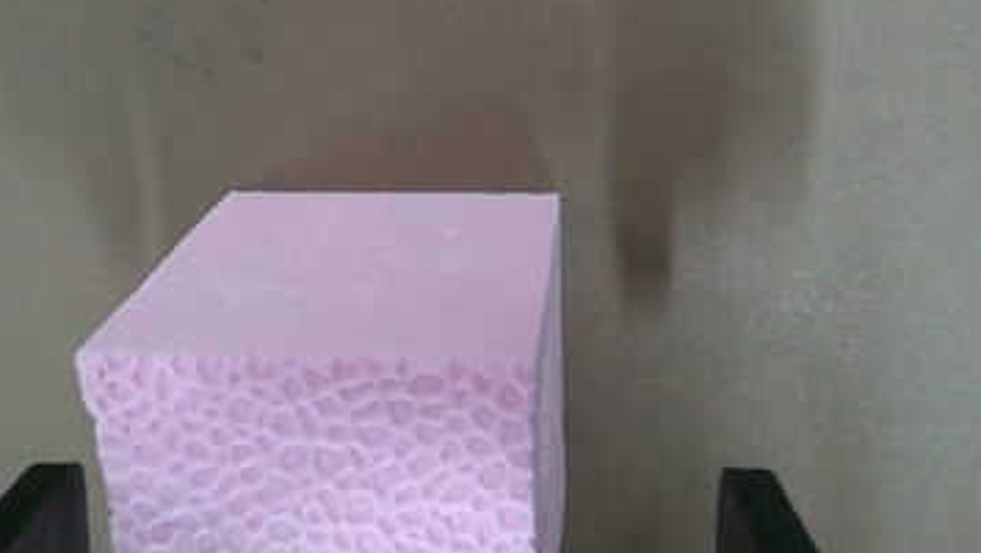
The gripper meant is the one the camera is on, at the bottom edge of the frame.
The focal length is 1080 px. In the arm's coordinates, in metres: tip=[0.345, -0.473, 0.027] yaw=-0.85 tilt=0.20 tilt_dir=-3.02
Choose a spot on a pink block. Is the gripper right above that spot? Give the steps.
Pink block: at (324, 396)
Spot straight below the gripper: (402, 530)
Offset right in the picture ≈ -0.004 m
Offset up in the picture ≈ 0.037 m
Picture right, in the arm's axes = (cos(yaw), sin(yaw)) = (cos(-0.85), sin(-0.85)) = (0.660, -0.751)
Picture up, in the arm's axes = (-sin(yaw), cos(yaw)) = (0.751, 0.660)
Move = offset right × picture right + offset up × picture up = -0.004 × (0.660, -0.751) + 0.037 × (0.751, 0.660) = (0.025, 0.027) m
Goal = tip + move = (0.345, -0.473) + (0.025, 0.027) = (0.370, -0.446) m
Distance to move = √(0.025² + 0.027²) = 0.037 m
Lined up (within 0.02 m)? 0.037 ≥ 0.02, so no
